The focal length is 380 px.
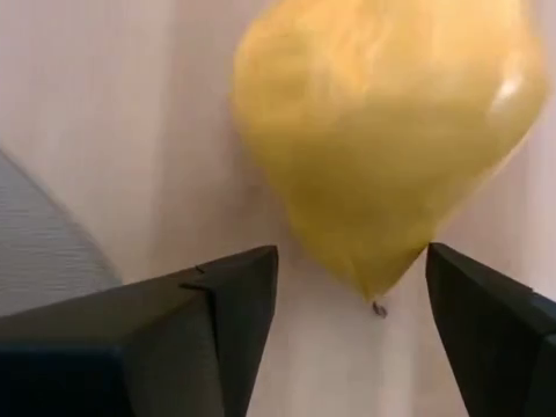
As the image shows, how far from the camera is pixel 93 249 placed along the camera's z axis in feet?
0.36

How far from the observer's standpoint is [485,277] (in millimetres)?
74

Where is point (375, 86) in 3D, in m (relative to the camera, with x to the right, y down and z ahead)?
(0.023, -0.029, 0.087)

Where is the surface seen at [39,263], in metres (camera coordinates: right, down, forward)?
(-0.064, 0.015, 0.106)

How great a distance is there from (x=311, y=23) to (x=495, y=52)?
46mm

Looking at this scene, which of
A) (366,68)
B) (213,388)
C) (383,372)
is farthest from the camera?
(383,372)

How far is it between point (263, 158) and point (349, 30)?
0.04m

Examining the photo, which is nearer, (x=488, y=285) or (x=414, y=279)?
(x=488, y=285)

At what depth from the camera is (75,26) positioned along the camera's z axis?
0.363 feet

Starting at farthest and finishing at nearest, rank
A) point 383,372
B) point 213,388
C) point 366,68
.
point 383,372
point 366,68
point 213,388

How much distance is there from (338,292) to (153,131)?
0.07 meters

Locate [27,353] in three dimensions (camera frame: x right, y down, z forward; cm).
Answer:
(-2.3, 1.4, 3.7)

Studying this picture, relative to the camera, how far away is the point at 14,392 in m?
0.04

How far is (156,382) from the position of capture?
0.04 metres

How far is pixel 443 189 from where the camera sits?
0.10 metres

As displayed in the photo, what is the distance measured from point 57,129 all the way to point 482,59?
114mm

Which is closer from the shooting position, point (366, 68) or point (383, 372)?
point (366, 68)

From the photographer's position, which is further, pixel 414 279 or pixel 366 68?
pixel 414 279

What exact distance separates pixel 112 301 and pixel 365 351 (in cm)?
9.1

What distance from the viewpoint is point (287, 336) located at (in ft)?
0.39

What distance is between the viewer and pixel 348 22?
0.09 metres

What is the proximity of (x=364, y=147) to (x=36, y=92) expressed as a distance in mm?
92

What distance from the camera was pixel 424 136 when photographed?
0.09 metres
